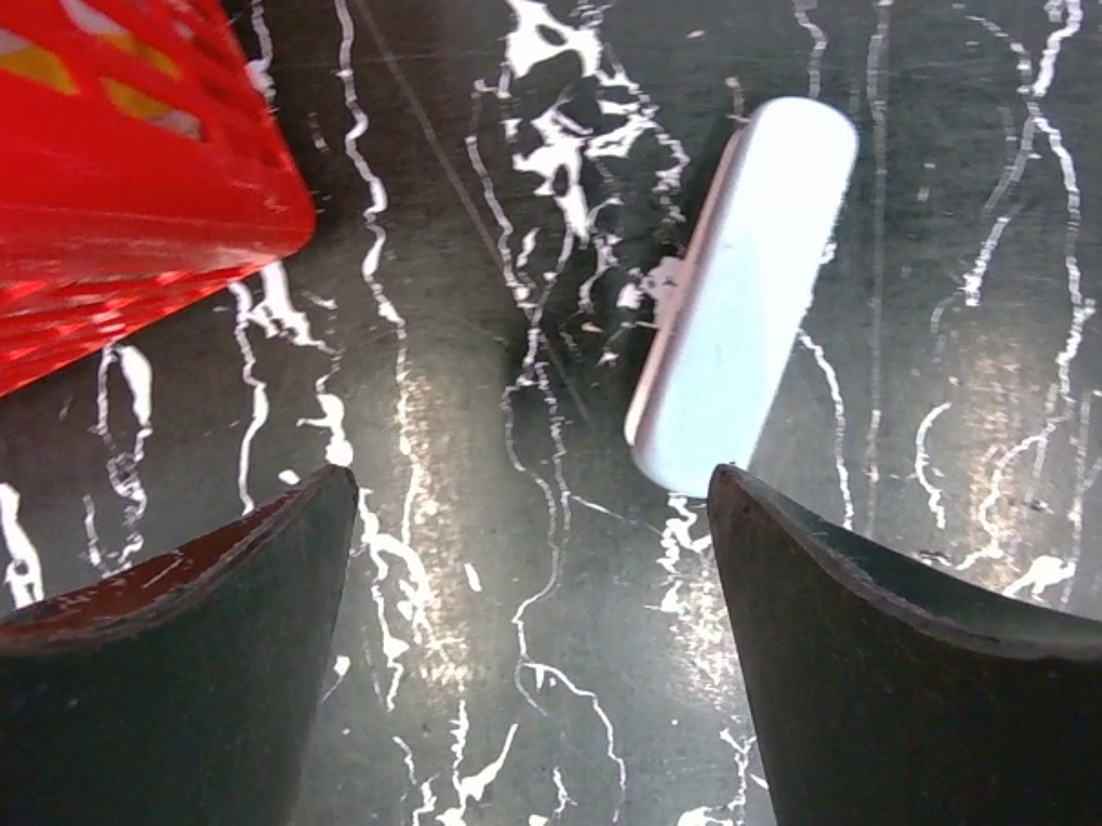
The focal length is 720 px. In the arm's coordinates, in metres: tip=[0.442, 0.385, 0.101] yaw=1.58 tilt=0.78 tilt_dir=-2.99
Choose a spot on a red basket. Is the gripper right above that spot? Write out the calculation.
Red basket: pixel (128, 181)
Where the gripper would land: (572, 430)
Offset right in the image ≈ -0.062 m
Offset up in the image ≈ 0.059 m
Image right, in the arm's axes = (cos(yaw), sin(yaw)) = (cos(1.58), sin(1.58)) = (-0.009, 1.000)
Image up, in the arm's axes = (-sin(yaw), cos(yaw)) = (-1.000, -0.009)
Move = offset right × image right + offset up × image up = -0.062 × (-0.009, 1.000) + 0.059 × (-1.000, -0.009) = (-0.058, -0.063) m
Target = tip + move = (0.442, 0.385) + (-0.058, -0.063) = (0.384, 0.322) m
Distance to move = √((-0.058)² + (-0.063)²) = 0.086 m
Lined up (within 0.02 m)? 0.086 ≥ 0.02, so no
